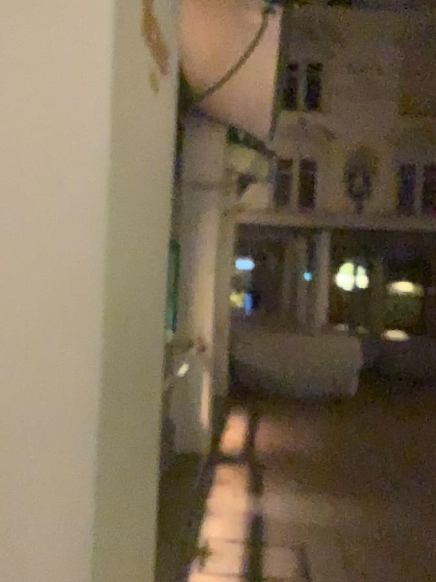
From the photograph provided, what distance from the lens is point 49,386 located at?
7.81 ft

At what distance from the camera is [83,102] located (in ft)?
7.69

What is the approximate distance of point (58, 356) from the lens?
7.83 feet

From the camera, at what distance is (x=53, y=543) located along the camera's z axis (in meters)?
2.40

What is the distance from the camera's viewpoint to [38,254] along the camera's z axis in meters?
2.37

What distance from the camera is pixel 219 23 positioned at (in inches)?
166
